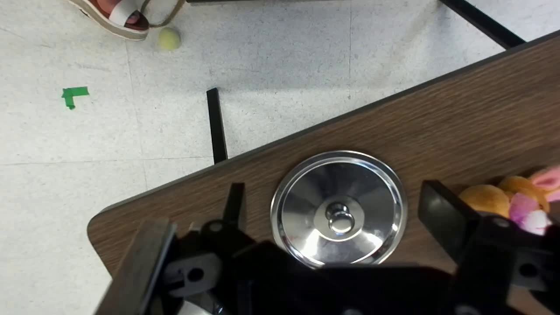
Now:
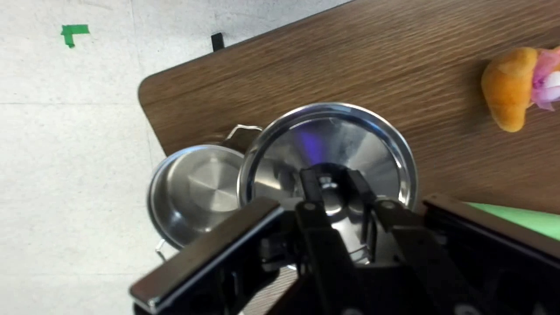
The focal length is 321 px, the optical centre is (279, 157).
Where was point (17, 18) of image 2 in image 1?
[20, 83]
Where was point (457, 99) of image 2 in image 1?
hidden
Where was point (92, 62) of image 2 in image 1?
[92, 121]
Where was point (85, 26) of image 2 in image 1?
[85, 88]
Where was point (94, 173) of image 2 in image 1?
hidden
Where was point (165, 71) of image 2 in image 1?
[114, 208]
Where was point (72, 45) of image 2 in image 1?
[73, 107]
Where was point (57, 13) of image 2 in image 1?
[58, 78]
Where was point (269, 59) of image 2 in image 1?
[223, 192]
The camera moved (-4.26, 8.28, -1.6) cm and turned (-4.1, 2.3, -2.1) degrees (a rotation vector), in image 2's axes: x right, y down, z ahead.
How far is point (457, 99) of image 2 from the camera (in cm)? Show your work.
In image 1: hidden, so can't triangulate
Estimated depth ≈ 25.8 cm
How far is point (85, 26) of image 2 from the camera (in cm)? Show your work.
In image 1: (85, 88)
Lens distortion: small
With the camera's turn undone = (85, 88) rotated by (4.1, -2.3, 2.1) degrees = (66, 54)
Shift in y = 54 − 26 = 28 px
Pixels from centre = 54 − 157 = -103 px
Depth = (focal length × move down − pixels from centre × move ahead) / shift = (321 × 8.28 − (-103) × (-1.6)) / 28 = (2657.88 − 164.8) / 28 = 2493.08 / 28 = 89.0 cm
